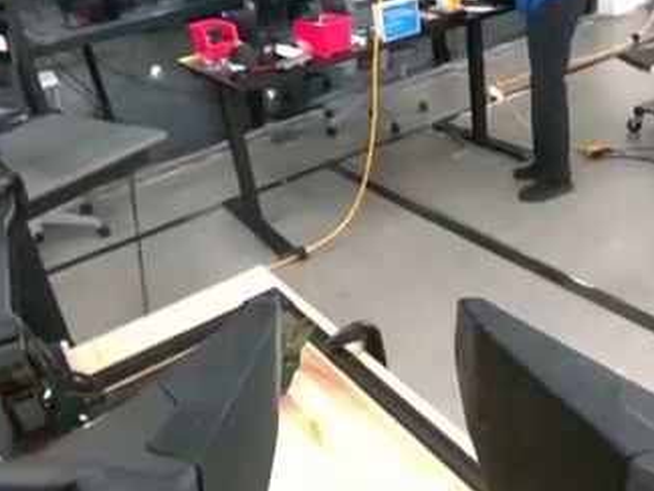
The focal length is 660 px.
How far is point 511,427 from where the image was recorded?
0.277ft

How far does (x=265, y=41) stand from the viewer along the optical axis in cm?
274.2

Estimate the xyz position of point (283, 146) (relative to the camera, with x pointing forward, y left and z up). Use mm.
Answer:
(3974, 267, 604)

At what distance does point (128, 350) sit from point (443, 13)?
2373mm

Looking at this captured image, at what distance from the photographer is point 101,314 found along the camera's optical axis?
8.627ft

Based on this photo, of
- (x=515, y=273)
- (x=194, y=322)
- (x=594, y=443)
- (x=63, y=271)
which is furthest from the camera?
(x=63, y=271)

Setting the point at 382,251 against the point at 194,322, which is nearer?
the point at 194,322

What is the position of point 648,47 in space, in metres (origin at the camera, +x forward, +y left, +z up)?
(4.495, -2.220, 1.369)

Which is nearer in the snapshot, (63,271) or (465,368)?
(465,368)

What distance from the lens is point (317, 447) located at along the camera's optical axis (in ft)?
2.492

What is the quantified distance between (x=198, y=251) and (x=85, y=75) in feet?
4.425

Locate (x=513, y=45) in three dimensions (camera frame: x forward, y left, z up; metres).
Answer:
(4.946, -1.415, 1.522)

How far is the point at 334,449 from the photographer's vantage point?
75.4 centimetres

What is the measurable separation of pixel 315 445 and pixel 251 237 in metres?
2.302

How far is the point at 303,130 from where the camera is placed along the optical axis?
4.172 m

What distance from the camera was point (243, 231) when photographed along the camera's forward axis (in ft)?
10.150

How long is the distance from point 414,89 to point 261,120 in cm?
110.7

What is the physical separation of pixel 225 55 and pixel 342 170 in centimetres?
102.7

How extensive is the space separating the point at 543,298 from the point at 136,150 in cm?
157.1

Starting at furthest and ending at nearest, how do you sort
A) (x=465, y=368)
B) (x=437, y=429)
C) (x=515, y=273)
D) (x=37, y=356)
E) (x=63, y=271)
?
(x=63, y=271) → (x=515, y=273) → (x=37, y=356) → (x=437, y=429) → (x=465, y=368)

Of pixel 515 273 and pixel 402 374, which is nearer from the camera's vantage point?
pixel 402 374

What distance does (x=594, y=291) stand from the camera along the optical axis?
2325 mm

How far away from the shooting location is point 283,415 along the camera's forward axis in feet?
2.668
